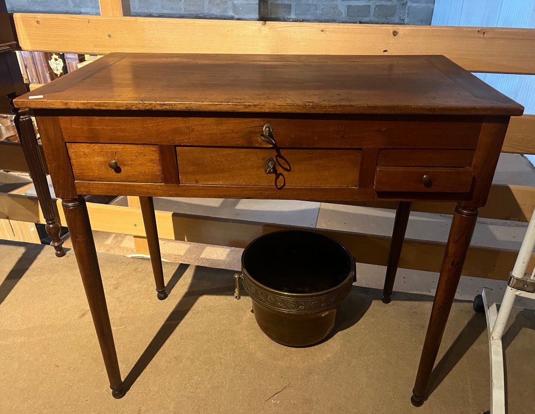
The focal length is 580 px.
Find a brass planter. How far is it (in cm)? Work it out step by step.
Location: (296, 283)
Edge pixels: (292, 230), (300, 345)
Size in the image = sqrt((300 - 292)^2 + (345 - 230)^2) = 115 px
Real size ≈ 25.0 cm
Depth = focal length * real size / size in the image = 580 * 25.0 / 115 = 126.1 cm
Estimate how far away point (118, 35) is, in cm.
124.1
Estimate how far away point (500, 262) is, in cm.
130.6
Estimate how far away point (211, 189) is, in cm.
93.7
